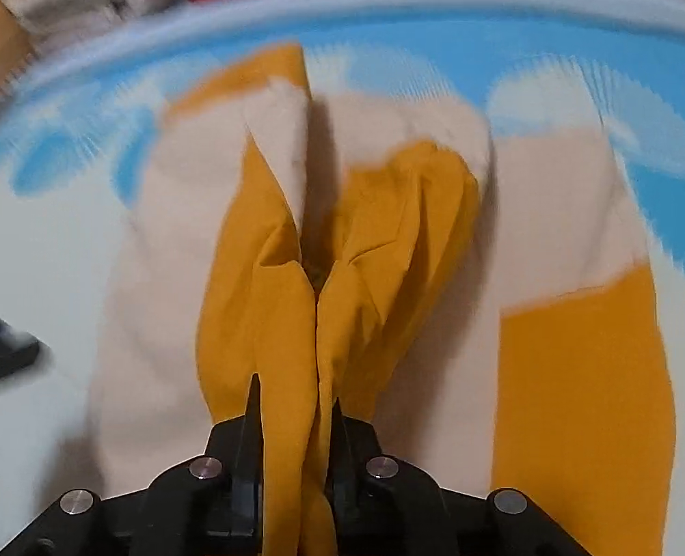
What's the as-the-crow-flies distance from the spot at pixel (270, 25) to the spot at pixel (629, 232)?
(A) 236.1cm (B) 117.0cm (C) 57.9cm (D) 476.7cm
C

The spot at pixel (629, 232) closer than the spot at pixel (591, 85)?
(A) No (B) Yes
B

camera to the spot at pixel (57, 538) distance pls
(A) 9.2cm (B) 5.2cm (C) 16.4cm
B

What is the distance between the camera and the spot at pixel (515, 513)?
(A) 6.8cm (B) 10.0cm
A

How far away from the viewer does the spot at pixel (270, 25) sit?
(A) 34.8cm (B) 57.7cm
B

Estimate the camera's range to the spot at pixel (191, 3).
(A) 69.9cm (B) 26.8cm (C) 112.8cm (D) 43.3cm
A

